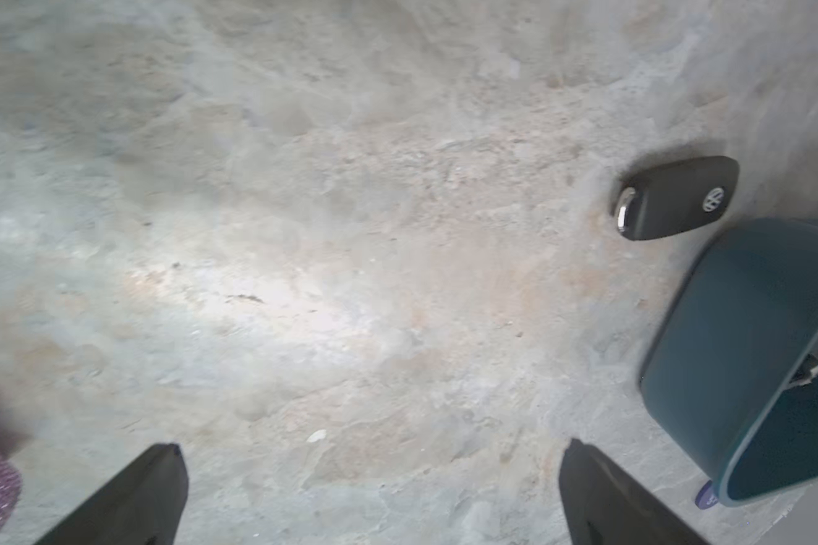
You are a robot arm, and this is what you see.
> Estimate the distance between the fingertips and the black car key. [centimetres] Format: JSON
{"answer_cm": 18.5}
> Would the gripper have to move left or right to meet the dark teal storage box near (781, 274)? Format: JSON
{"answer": "right"}
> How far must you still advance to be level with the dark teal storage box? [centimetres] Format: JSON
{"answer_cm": 11.2}
